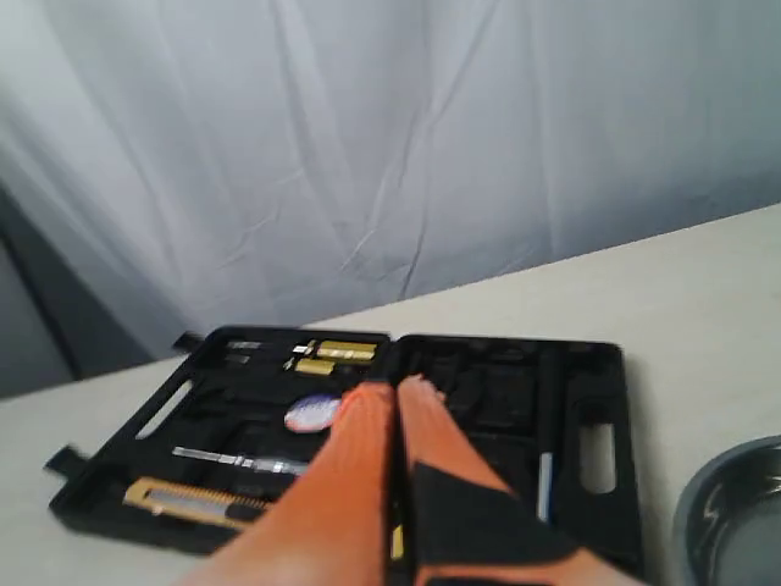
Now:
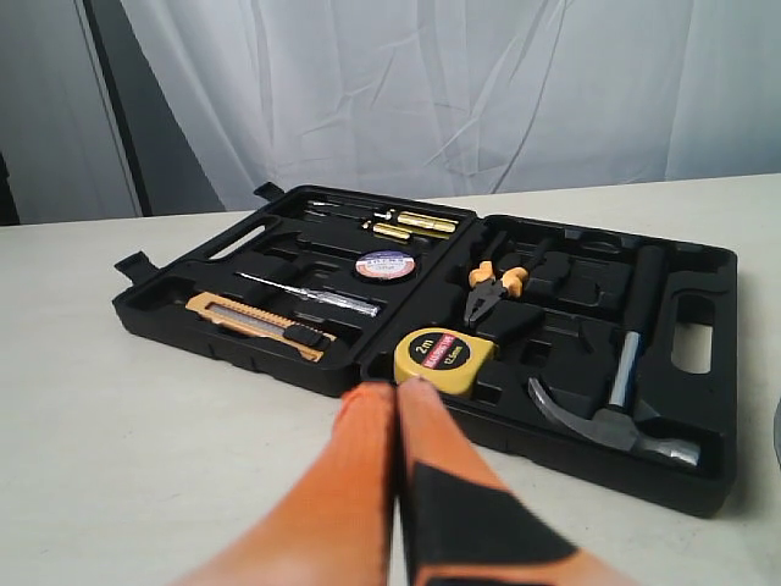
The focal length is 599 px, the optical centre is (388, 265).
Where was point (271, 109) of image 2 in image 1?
[176, 254]
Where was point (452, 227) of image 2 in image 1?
[371, 352]
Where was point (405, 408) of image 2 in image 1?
on the gripper
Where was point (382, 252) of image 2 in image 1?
[308, 397]
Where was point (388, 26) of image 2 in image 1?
[279, 164]
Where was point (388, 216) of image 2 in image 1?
[309, 349]
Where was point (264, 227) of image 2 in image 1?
[188, 385]
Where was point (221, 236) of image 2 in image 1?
[145, 407]
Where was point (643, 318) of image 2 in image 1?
[552, 435]
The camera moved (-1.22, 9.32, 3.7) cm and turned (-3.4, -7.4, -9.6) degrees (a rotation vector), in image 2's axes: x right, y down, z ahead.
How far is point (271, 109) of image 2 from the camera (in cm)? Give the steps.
In image 1: (176, 254)
Lens distortion: small
With the camera's turn undone = (176, 254) rotated by (3.4, 7.4, 9.6) degrees = (266, 192)
Shift in y = 192 − 109 = 83 px
Pixels from centre = 192 − 265 = -73 px
Depth = (focal length × move down − pixels from centre × move ahead) / shift = (599 × 9.32 − (-73) × 3.7) / 83 = (5582.68 − (-270.1)) / 83 = 5852.78 / 83 = 70.5 cm
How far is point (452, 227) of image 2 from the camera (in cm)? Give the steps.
In image 1: (371, 352)
Lens distortion: small
With the camera's turn undone = (371, 352) rotated by (3.4, 7.4, 9.6) degrees = (437, 319)
Shift in y = 319 − 227 = 92 px
Pixels from centre = 319 − 265 = 54 px
Depth = (focal length × move down − pixels from centre × move ahead) / shift = (599 × 9.32 − 54 × 3.7) / 92 = (5582.68 − 199.8) / 92 = 5382.88 / 92 = 58.5 cm
